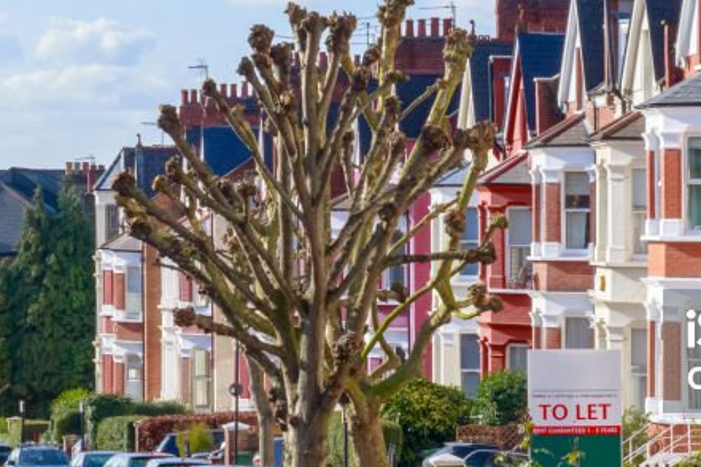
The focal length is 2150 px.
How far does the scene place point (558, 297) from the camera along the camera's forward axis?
4820cm

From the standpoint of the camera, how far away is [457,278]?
58223 mm

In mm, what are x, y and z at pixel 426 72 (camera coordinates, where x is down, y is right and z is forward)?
(-5160, 2434, 68691)

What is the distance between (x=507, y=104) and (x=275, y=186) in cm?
4020

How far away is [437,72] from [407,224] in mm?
8954

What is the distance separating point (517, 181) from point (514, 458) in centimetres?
1805

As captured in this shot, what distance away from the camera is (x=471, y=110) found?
64.2 metres

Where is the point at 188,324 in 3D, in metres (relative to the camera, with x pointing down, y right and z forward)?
(0.87, -1.55, 20.79)

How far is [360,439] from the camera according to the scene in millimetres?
21634

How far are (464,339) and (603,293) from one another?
13401 millimetres

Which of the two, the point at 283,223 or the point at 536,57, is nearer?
the point at 283,223

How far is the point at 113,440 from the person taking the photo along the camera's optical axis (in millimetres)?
67409

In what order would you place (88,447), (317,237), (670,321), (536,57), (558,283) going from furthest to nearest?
(88,447), (536,57), (558,283), (670,321), (317,237)

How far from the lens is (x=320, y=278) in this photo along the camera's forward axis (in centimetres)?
1990

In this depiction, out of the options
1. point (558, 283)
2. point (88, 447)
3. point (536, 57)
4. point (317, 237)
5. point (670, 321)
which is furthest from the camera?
point (88, 447)

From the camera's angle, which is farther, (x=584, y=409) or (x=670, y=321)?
(x=670, y=321)

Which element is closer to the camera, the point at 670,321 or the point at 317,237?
the point at 317,237

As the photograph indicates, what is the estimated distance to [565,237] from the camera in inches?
1929

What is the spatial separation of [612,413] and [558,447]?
28.5 inches

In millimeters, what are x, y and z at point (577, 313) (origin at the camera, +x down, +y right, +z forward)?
(1795, 5066, 47835)

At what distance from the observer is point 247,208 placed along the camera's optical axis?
20184mm

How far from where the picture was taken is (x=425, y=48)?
69.0 meters

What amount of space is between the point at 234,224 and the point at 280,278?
2.26 ft
